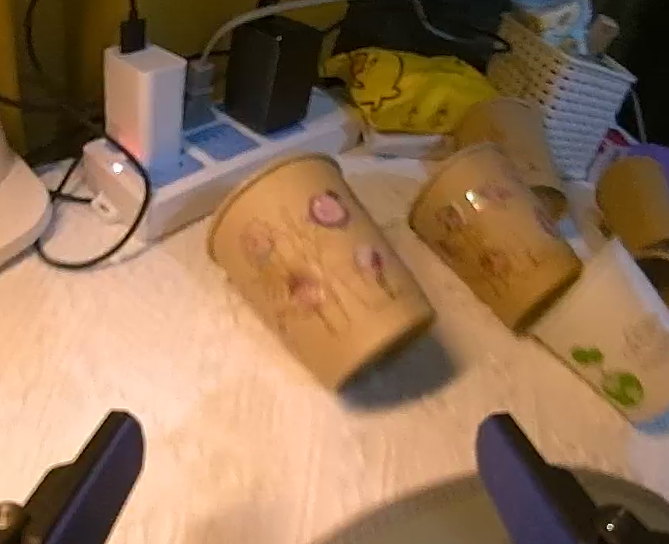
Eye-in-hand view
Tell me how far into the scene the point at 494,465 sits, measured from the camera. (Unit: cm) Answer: 10 centimeters
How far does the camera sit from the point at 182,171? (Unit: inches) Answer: 10 inches
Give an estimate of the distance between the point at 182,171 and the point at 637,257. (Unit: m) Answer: 0.26 meters
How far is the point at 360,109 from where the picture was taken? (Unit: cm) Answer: 32 centimeters
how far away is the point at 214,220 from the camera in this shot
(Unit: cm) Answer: 19 centimeters
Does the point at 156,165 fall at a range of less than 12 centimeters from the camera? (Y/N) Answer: N
